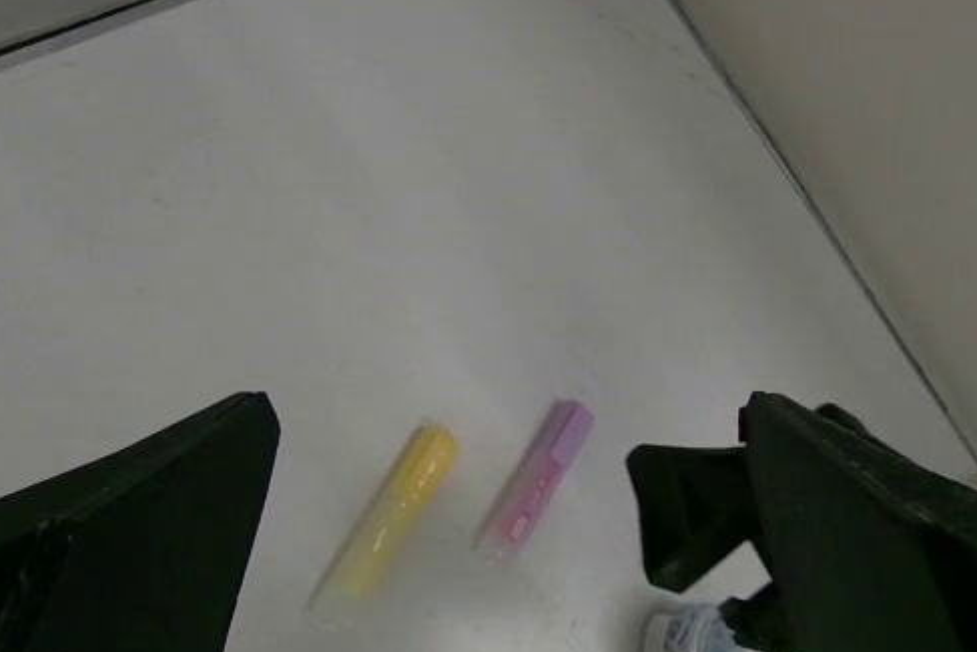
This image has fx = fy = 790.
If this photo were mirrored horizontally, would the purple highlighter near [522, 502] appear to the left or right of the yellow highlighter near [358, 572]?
Left
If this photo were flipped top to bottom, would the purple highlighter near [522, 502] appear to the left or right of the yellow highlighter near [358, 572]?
Right
